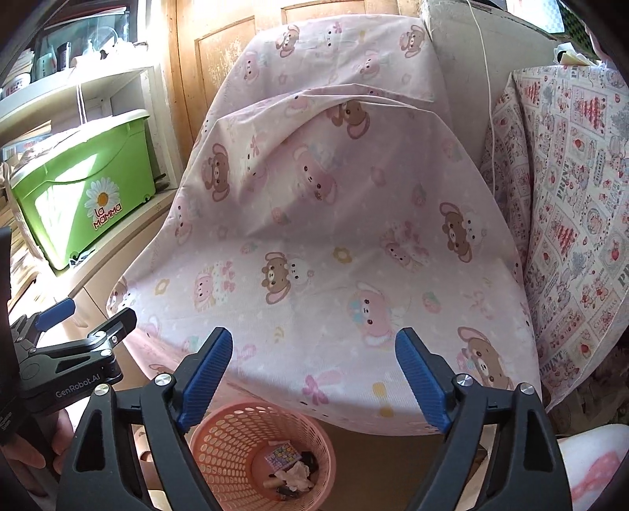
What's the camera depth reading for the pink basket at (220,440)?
0.351 m.
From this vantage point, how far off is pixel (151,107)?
0.463 m.
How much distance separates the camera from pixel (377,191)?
0.297 m.
